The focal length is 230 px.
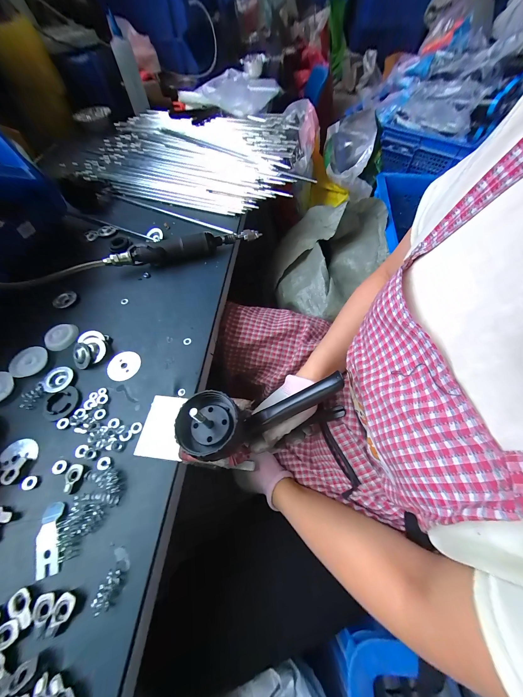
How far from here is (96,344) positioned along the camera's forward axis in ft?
1.139

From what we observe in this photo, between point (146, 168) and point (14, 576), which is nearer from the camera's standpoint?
point (14, 576)

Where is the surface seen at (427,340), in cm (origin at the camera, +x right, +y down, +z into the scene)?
(12.4, -0.6, 17.4)

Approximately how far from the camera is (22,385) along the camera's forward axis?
0.326 metres

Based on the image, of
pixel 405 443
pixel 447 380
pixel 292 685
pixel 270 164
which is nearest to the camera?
pixel 447 380

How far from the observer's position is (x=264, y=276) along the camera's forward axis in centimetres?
65.0

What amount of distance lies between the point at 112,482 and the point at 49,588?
0.094m

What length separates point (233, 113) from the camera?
0.777m

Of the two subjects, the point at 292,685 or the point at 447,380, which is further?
the point at 292,685

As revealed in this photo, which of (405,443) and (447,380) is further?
(405,443)

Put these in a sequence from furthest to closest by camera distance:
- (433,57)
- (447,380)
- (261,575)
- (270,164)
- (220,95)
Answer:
(433,57) > (220,95) > (270,164) > (261,575) > (447,380)

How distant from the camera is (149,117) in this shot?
2.560 ft

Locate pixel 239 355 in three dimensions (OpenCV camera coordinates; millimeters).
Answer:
(-41, 13, 432)

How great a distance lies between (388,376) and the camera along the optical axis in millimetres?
216

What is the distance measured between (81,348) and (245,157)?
62.8 cm

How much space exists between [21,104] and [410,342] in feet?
4.362

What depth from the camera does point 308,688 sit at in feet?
0.951

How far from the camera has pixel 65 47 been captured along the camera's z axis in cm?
76.9

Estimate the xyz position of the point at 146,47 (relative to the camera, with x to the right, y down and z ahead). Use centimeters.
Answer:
(-42.8, -112.1, 86.5)

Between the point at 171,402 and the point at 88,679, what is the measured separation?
0.762 feet

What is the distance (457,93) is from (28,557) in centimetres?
162.9

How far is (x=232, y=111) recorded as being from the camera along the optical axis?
0.777 meters

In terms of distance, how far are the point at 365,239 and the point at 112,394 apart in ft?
2.195
